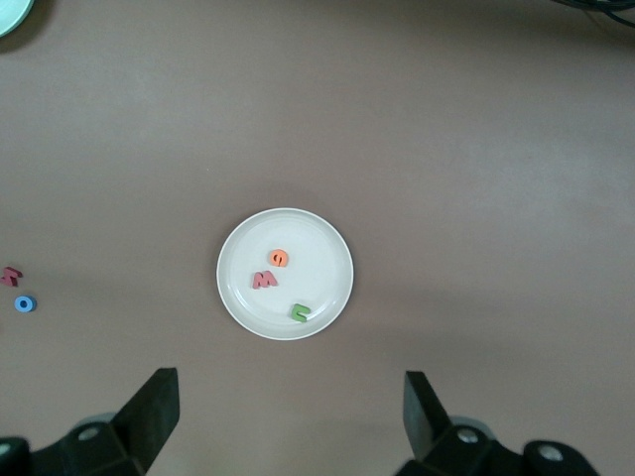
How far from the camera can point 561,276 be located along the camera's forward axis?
0.61 metres

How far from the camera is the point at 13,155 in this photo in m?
0.54

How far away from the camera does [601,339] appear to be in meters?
0.63

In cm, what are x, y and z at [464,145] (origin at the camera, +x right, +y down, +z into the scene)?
(21.6, -14.1, 57.1)

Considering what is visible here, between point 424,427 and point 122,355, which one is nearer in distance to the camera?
point 424,427

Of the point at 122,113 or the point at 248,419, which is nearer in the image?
the point at 122,113

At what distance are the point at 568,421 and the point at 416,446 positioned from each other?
27.21 inches

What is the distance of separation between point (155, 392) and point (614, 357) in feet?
2.49

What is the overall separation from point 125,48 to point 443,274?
0.57 meters

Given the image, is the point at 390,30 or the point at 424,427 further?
the point at 390,30

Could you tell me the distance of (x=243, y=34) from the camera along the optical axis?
533mm

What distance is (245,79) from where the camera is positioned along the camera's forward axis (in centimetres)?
54.2

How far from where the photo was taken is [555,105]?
1.865 feet

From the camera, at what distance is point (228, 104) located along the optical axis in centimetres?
54.6

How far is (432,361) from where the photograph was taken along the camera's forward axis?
24.35 inches

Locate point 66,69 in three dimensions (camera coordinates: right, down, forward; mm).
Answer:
(-353, -237, 530)

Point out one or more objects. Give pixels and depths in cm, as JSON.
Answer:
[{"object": "beige plate", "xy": [317, 242], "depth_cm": 57.4}]

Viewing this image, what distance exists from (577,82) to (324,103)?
1.242 ft
